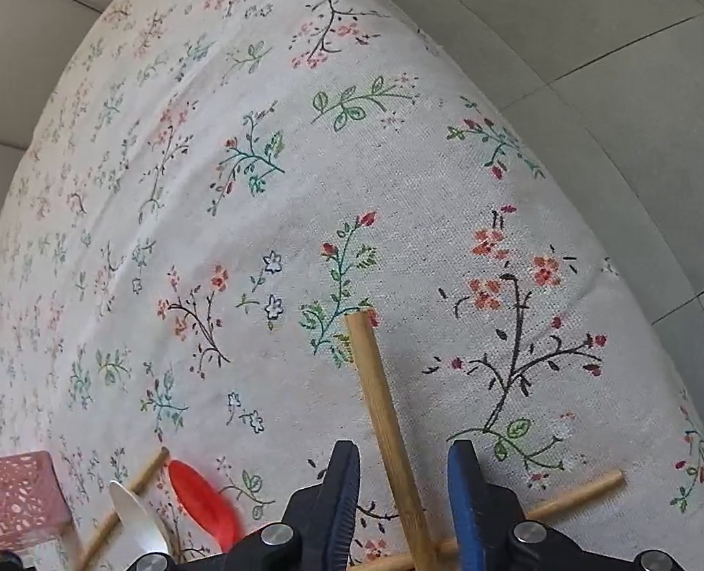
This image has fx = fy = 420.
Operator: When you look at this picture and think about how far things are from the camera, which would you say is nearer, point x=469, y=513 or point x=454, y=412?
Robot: point x=469, y=513
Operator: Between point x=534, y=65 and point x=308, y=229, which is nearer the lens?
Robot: point x=308, y=229
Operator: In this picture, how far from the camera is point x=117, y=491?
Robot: 19.3cm
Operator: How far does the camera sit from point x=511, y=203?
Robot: 12.6cm
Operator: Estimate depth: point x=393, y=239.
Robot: 14.2cm
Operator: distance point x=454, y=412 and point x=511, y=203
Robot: 6.9cm
